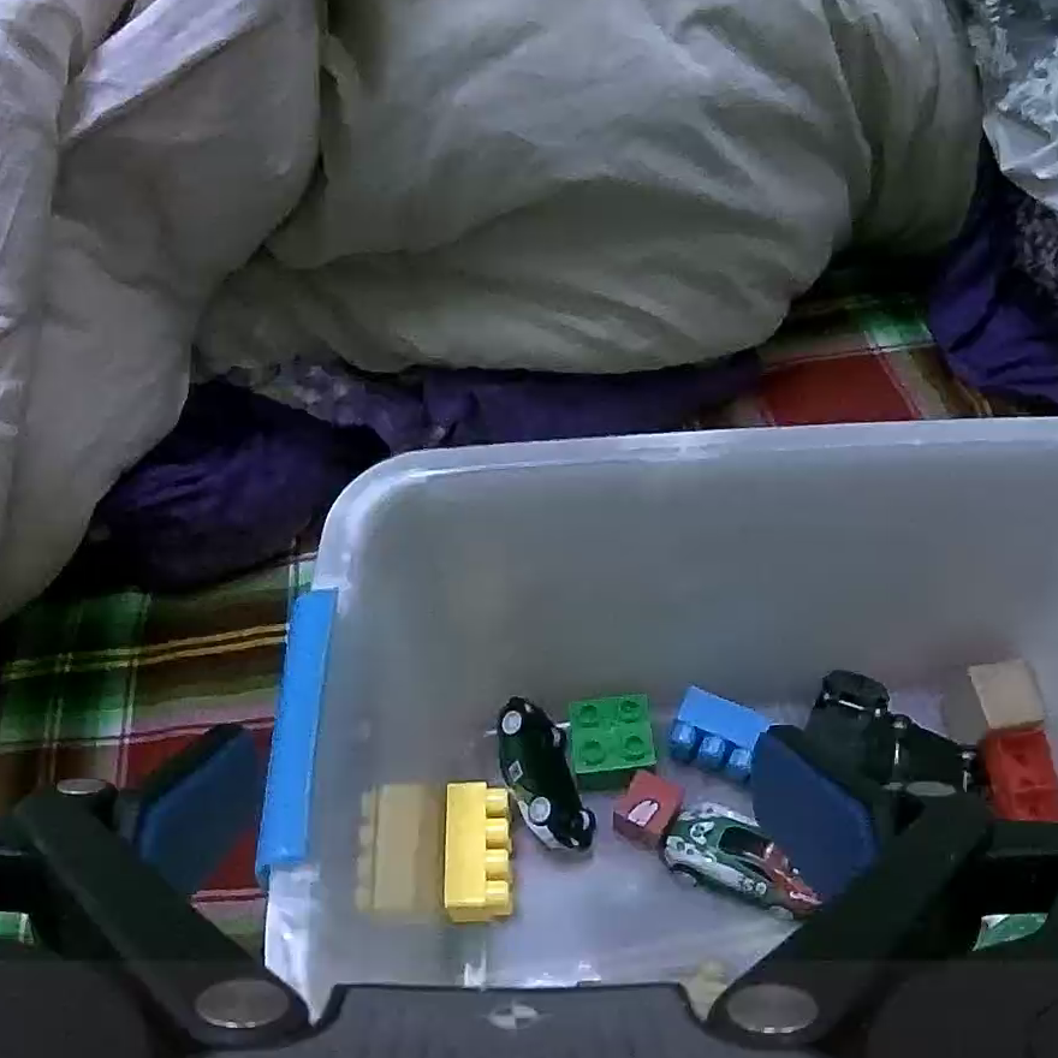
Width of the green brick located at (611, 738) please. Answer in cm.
Approx. 3.4 centimeters.
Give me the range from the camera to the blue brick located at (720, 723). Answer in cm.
Approx. 32.7 centimeters.
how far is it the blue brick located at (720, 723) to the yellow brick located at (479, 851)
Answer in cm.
Approx. 10.2 centimeters.
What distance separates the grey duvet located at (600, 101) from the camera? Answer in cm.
Approx. 31.2 centimeters.
